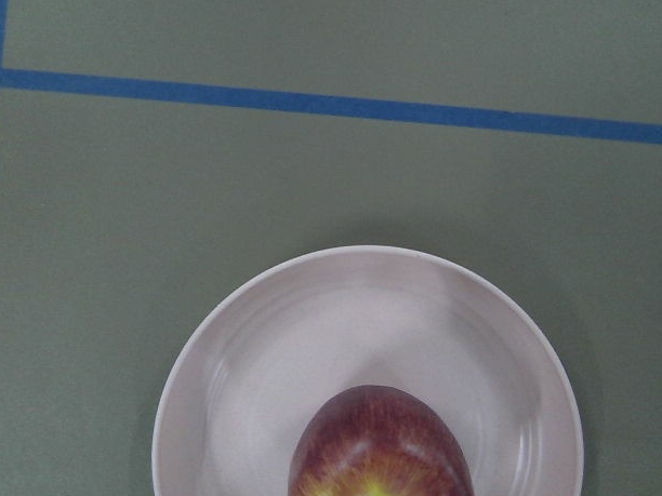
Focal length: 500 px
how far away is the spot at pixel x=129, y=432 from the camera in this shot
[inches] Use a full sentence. Looking through the camera, the spot at pixel x=129, y=432 is about 10.3 inches away.
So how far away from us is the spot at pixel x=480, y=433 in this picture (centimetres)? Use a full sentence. The distance from the camera to the spot at pixel x=480, y=433 is 24.8 centimetres.
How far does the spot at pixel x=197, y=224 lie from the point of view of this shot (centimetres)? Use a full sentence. Along the camera's viewing axis, the spot at pixel x=197, y=224 is 25.8 centimetres out.
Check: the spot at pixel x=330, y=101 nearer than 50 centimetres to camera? Yep.
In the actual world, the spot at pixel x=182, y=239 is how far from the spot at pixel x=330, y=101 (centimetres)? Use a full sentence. The Euclidean distance from the spot at pixel x=182, y=239 to the spot at pixel x=330, y=101 measures 10.4 centimetres.
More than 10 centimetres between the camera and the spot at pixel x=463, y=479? Yep.
